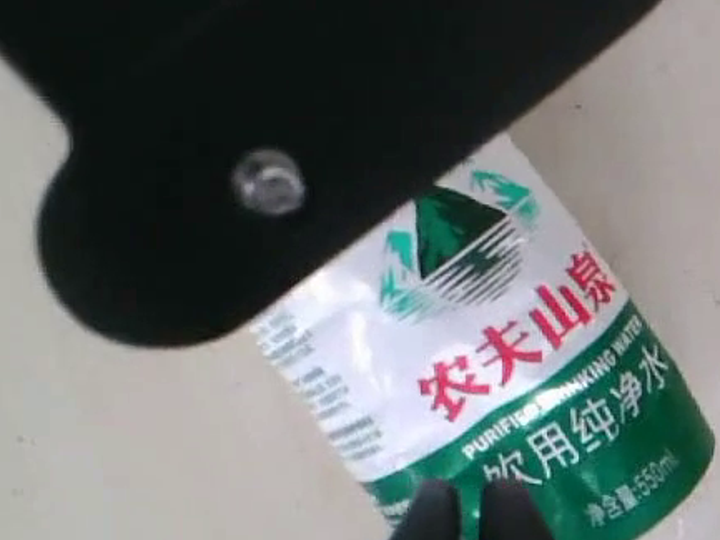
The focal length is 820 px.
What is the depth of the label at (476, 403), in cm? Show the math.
Actual size ≈ 7.2 cm
Opposite edges: (366, 487), (624, 293)
Size in pixels = sqrt((624 - 366)^2 + (487 - 293)^2) = 323 px
Distance from the camera = focal length * actual size / size in pixels = 820 * 7.2 / 323 = 18.3 cm
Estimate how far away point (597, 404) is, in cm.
17.3
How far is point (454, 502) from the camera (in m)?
0.11
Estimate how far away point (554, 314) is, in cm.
17.1
